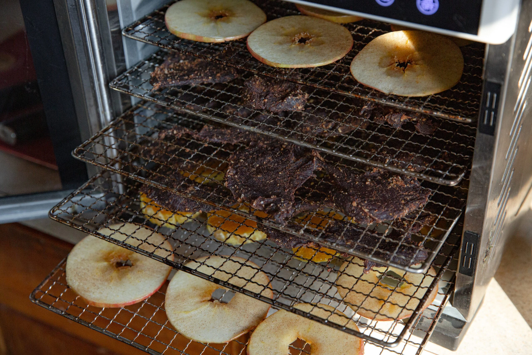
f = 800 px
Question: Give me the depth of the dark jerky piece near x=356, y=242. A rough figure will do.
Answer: 52 cm

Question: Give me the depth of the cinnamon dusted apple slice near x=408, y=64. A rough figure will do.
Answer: 52 cm

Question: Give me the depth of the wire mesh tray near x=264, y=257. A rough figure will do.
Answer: 55 cm

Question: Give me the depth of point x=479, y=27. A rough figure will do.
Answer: 43 cm

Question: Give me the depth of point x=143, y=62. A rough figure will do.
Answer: 60 cm

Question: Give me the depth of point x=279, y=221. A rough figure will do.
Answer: 52 cm

